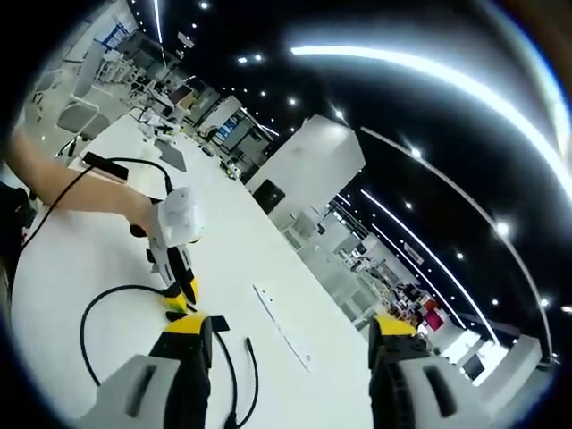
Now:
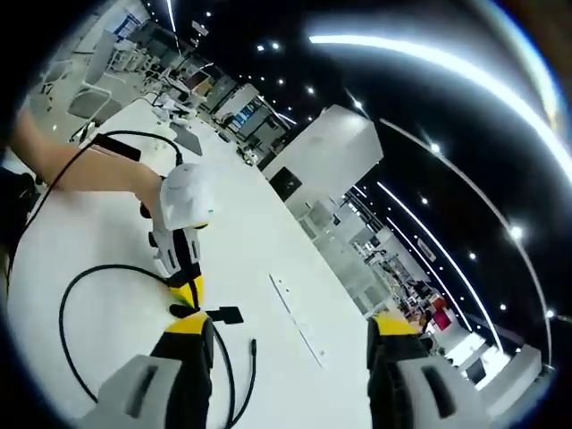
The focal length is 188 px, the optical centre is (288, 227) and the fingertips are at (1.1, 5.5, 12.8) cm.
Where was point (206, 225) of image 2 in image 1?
[198, 240]
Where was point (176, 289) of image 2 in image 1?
[172, 298]
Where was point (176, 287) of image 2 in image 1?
[172, 297]
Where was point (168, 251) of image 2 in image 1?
[165, 265]
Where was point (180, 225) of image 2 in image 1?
[178, 243]
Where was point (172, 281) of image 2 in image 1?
[168, 292]
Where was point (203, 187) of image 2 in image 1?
[195, 208]
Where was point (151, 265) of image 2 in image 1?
[149, 280]
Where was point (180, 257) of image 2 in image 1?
[174, 270]
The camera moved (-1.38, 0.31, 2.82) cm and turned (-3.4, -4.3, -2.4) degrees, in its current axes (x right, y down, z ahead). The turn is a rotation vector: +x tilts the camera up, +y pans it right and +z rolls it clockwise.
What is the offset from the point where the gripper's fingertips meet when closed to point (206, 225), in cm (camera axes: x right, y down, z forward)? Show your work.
Same point in image 1: (198, 240)
Lens distortion: small
With the camera's turn undone = (198, 240) rotated by (3.4, 4.3, 2.4) degrees = (215, 225)
Shift in x = 215 - 206 = 9 px, too small to triangulate
Estimated depth ≈ 22.2 cm
Right of the camera ≈ -10.4 cm
Down from the camera ≈ -0.2 cm
Offset = (right, down, depth) - fingertips = (-10.4, -0.2, 22.2) - (1.1, 5.5, 12.8) = (-11.5, -5.7, 9.4) cm
Between the fingers? no
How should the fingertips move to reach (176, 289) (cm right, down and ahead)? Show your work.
Same point in image 1: (172, 298)
Lens distortion: too large to triangulate
Estimated depth ≈ 21.8 cm
Right of the camera ≈ -15.5 cm
Down from the camera ≈ 8.6 cm
Offset = (right, down, depth) - fingertips = (-15.5, 8.6, 21.8) - (1.1, 5.5, 12.8) = (-16.6, 3.1, 9.0) cm
Between the fingers? no
